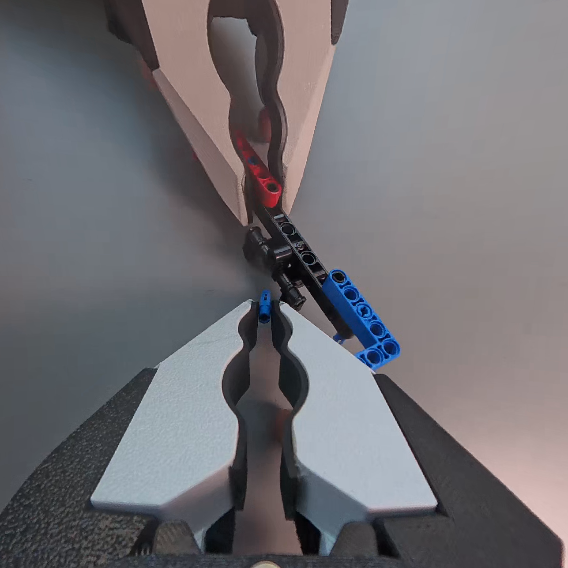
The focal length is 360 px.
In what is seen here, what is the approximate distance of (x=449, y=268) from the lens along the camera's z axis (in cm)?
18.6

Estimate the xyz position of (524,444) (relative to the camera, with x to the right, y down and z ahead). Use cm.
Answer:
(11.0, 7.6, 15.8)

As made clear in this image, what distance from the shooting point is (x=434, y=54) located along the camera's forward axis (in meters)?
0.236

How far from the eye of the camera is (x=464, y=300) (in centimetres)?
18.1

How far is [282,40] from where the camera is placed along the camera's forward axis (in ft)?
0.456

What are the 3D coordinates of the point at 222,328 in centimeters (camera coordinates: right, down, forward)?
(-2.0, 1.6, 11.2)

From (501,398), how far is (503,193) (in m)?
0.110

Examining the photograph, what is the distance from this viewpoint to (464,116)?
22.3 centimetres

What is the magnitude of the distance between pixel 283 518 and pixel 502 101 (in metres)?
0.254

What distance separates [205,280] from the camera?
0.540ft

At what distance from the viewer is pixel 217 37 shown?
0.710 feet

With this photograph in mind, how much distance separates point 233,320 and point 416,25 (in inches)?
8.87

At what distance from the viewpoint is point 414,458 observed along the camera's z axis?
6.9 cm

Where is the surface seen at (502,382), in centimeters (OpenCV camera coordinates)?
(10.3, 4.9, 16.8)

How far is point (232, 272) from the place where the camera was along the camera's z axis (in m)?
0.168

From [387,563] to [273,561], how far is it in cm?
1.7
